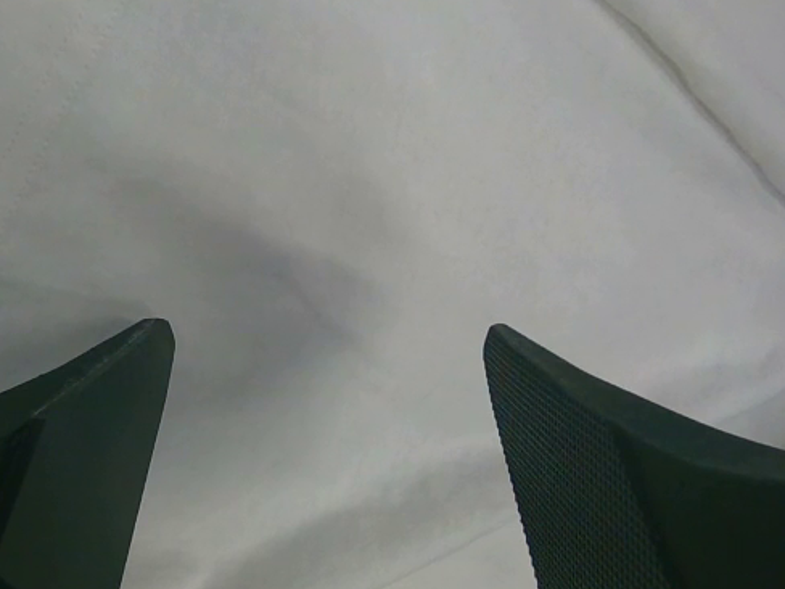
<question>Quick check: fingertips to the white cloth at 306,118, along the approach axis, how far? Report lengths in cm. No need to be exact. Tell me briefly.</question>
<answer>5 cm more.</answer>
